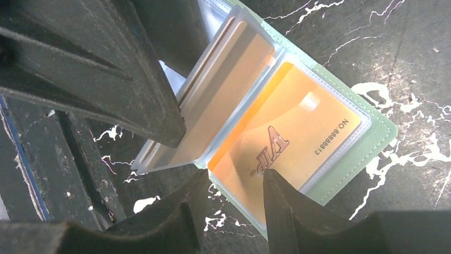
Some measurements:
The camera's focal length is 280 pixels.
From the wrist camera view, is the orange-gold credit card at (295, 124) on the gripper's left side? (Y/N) N
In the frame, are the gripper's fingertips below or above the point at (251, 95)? below
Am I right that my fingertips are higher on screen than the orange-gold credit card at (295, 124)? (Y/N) N
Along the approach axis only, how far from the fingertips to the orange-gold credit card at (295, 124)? 1.0in
